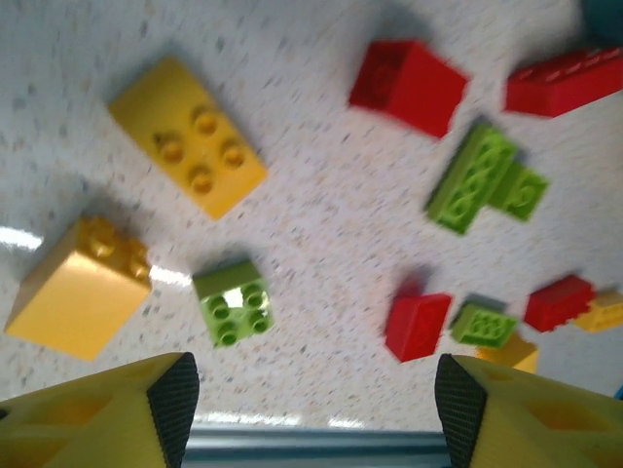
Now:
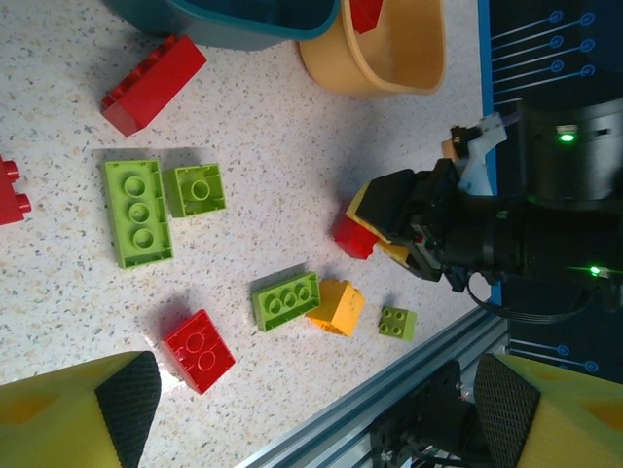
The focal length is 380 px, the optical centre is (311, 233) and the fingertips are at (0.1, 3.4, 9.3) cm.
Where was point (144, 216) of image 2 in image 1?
[470, 188]
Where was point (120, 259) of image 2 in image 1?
[435, 211]
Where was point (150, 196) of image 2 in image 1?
[484, 174]
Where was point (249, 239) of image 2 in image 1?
[497, 256]
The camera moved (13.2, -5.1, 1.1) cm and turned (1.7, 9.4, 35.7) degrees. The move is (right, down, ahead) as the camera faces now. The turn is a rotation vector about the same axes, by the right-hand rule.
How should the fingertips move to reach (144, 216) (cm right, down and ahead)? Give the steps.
Match in image 1: (470, 188)
Lens distortion: small
Without the rotation = (470, 188) rotated by (-1.7, -9.4, -35.7) degrees = (355, 139)
Parallax in x = 355 - 144 = 211 px
Pixels from centre = 355 - 311 = 44 px
Depth = (focal length * move right - pixels from centre * move ahead) / parallax = (380 * 13.2 - 44 * 1.1) / 211 = (5016 - 48.4) / 211 = 4967.6 / 211 = 23.5 cm
Right of the camera = (x - centre x) * depth / focal length = (144 - 311) * 23.5 / 380 = -10.3 cm
Down from the camera = (y - centre y) * depth / focal length = (216 - 233) * 23.5 / 380 = -1.1 cm
Offset = (right, down, depth) - fingertips = (-10.3, -1.1, 23.5) - (0.1, 3.4, 9.3) = (-10.4, -4.5, 14.2) cm
Between the fingers? no
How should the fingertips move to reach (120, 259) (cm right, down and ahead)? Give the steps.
Match in image 1: (435, 211)
Lens distortion: small
Without the rotation = (435, 211) rotated by (-1.7, -9.4, -35.7) degrees = (341, 175)
Parallax in x = 341 - 120 = 221 px
Pixels from centre = 341 - 311 = 30 px
Depth = (focal length * move right - pixels from centre * move ahead) / parallax = (380 * 13.2 - 30 * 1.1) / 221 = (5016 - 33) / 221 = 4983 / 221 = 22.5 cm
Right of the camera = (x - centre x) * depth / focal length = (120 - 311) * 22.5 / 380 = -11.3 cm
Down from the camera = (y - centre y) * depth / focal length = (259 - 233) * 22.5 / 380 = 1.5 cm
Offset = (right, down, depth) - fingertips = (-11.3, 1.5, 22.5) - (0.1, 3.4, 9.3) = (-11.4, -1.9, 13.2) cm
Between the fingers? no
